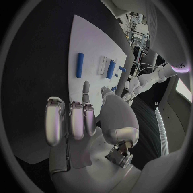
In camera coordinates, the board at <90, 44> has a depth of 123 mm.
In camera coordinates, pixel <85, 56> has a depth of 131 mm.
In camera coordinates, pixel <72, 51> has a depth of 102 mm.
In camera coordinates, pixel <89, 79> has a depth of 182 mm.
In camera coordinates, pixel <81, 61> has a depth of 114 mm.
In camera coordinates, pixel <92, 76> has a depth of 187 mm.
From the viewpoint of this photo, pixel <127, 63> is 403 mm away.
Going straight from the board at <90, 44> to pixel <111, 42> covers 107 mm.
